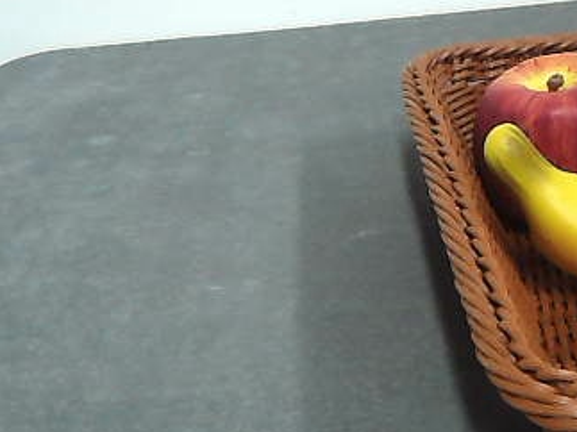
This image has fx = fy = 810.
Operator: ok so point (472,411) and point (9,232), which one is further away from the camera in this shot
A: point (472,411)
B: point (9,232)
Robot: B
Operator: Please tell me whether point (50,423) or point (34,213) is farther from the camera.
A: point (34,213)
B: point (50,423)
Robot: A
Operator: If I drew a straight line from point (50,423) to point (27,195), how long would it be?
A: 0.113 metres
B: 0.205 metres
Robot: B
